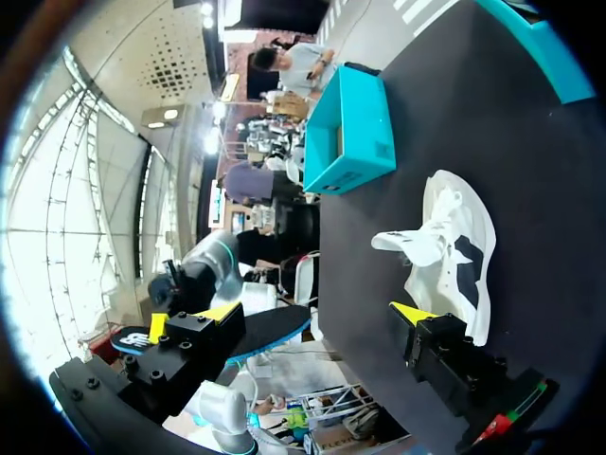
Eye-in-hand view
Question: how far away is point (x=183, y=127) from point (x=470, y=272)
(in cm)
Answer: 696.4

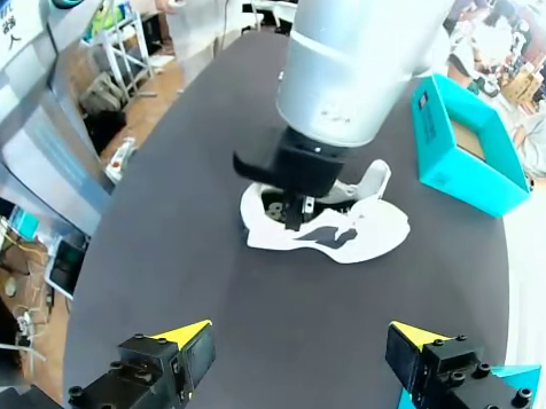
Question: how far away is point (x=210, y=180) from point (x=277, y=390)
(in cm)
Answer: 38.8

